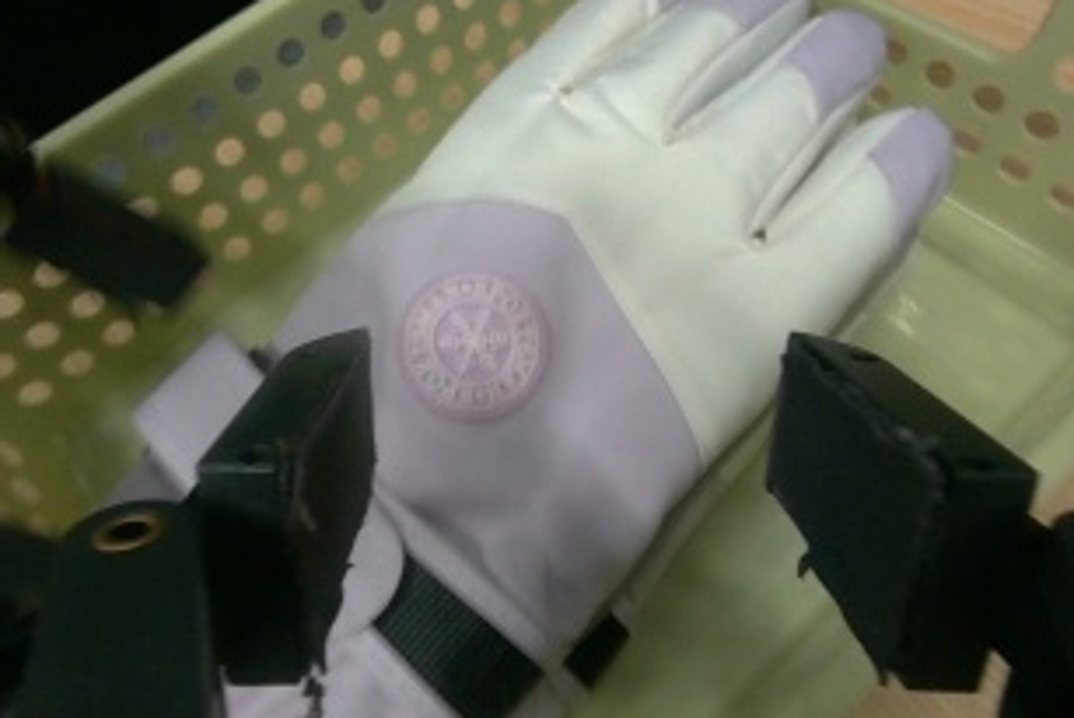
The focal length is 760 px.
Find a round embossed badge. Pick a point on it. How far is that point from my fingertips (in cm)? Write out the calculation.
Where the fingertips would meet: pixel (558, 415), depth ≈ 11.2 cm
Round embossed badge: pixel (470, 323), depth ≈ 14.5 cm
Forward = object depth - fingertip depth = 14.5 - 11.2 = 3.3 cm
Right of the fingertips ≈ -1.4 cm
Down from the fingertips ≈ -1.5 cm
Distance = √(forward² + right² + down²) = √(3.3² + (-1.4)² + (-1.5)²) = 3.9 cm
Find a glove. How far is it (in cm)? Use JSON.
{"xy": [655, 211], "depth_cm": 15.6}
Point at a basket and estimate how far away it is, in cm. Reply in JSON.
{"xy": [1068, 278], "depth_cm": 21.2}
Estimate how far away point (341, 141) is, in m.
0.246
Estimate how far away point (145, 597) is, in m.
0.058
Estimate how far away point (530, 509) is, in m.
0.133
